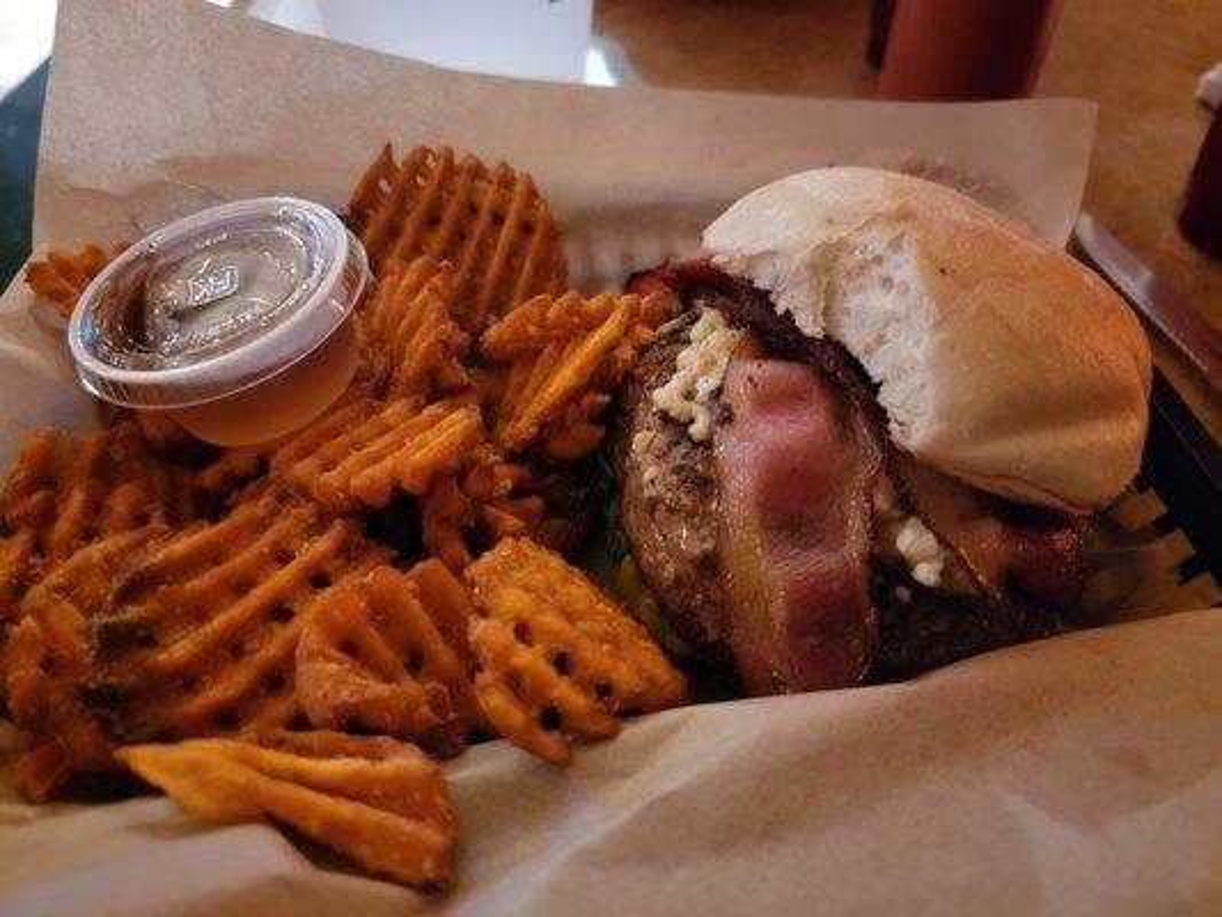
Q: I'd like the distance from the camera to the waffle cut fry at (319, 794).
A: 24.8 centimetres
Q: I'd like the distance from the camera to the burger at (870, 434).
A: 29.4 centimetres
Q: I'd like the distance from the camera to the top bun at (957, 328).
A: 27.7 centimetres
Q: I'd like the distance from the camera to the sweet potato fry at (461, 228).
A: 36.9 centimetres
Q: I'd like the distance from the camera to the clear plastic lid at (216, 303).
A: 32.4 centimetres
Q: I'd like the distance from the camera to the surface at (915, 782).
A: 25.8 centimetres
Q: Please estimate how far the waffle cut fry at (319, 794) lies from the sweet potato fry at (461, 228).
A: 17.0 centimetres
